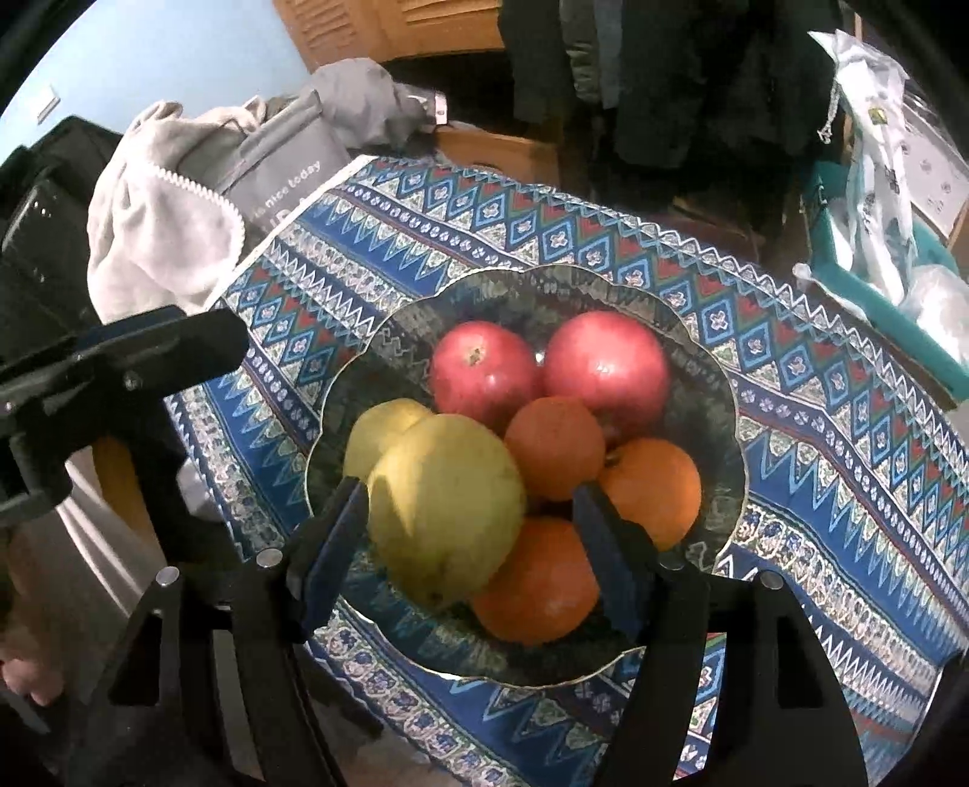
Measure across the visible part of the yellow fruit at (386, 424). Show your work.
Real size ~ 5.3 cm
Edges: (344, 465), (411, 400)
Size in pixels = sqrt((411 - 344)**2 + (465 - 400)**2) = 93 px
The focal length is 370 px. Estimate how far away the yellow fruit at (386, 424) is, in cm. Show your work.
Depth = focal length * real size / size in pixels = 370 * 5.3 / 93 = 21.1 cm
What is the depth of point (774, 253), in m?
0.427
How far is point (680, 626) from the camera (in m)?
0.051
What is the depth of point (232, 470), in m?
0.258
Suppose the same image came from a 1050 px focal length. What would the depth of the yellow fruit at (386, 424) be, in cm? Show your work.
Depth = focal length * real size / size in pixels = 1050 * 5.3 / 93 = 59.8 cm
